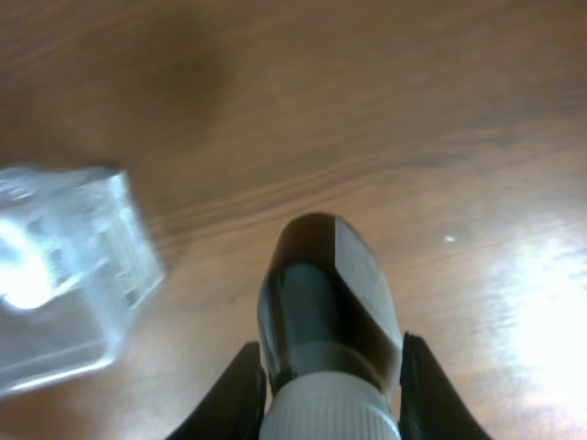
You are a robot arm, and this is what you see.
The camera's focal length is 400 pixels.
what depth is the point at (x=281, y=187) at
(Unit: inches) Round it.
12 inches
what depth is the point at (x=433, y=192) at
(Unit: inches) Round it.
12 inches
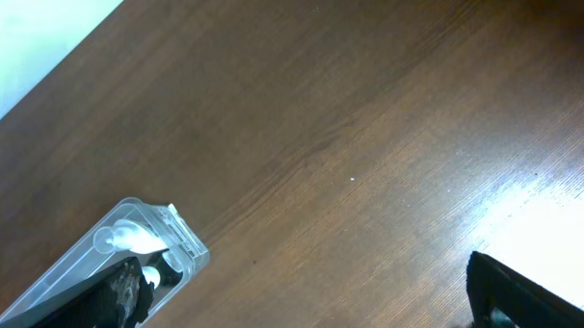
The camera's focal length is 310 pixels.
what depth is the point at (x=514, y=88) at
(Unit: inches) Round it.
17 inches
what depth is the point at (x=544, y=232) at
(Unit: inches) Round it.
16 inches
